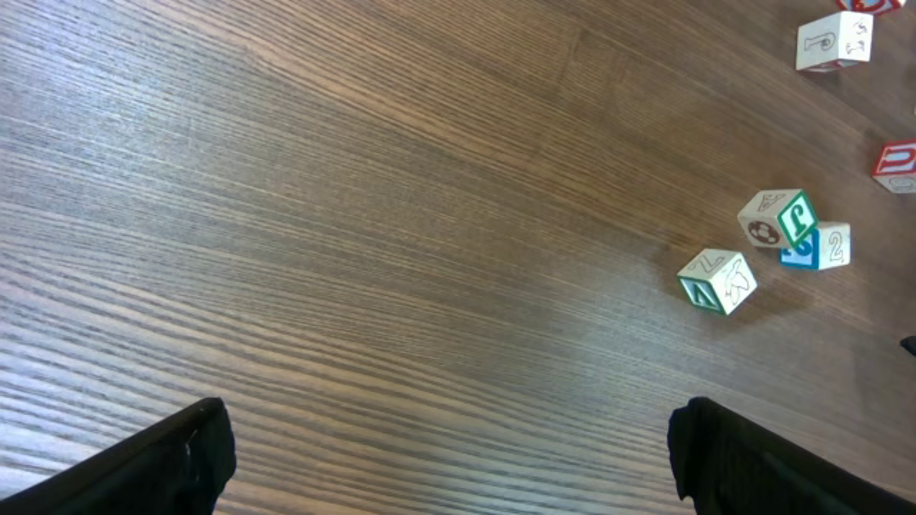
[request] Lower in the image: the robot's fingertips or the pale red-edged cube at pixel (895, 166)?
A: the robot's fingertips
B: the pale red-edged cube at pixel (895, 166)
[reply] A
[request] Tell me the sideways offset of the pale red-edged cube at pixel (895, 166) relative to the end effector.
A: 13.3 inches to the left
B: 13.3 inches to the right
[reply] B
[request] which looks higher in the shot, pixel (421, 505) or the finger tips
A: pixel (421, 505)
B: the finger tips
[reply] B
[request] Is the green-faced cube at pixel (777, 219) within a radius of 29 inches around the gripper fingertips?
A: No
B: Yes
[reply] B
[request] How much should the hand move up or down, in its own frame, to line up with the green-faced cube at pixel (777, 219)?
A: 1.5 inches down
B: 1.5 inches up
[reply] A
